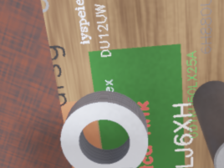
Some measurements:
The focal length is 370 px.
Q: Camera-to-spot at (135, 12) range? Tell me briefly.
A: About 8.7 inches from the camera.
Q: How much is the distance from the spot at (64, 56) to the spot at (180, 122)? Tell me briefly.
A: It comes to 3.4 inches.
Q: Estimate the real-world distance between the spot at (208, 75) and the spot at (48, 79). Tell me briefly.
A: My estimate is 4.0 inches.
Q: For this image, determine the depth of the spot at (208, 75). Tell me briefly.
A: Roughly 9.1 inches from the viewpoint.
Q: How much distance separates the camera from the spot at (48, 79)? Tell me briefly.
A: That's 9.4 inches.
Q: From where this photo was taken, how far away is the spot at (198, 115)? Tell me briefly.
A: 8.4 inches or so.
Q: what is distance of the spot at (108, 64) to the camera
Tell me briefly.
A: It's roughly 9.2 inches from the lens.
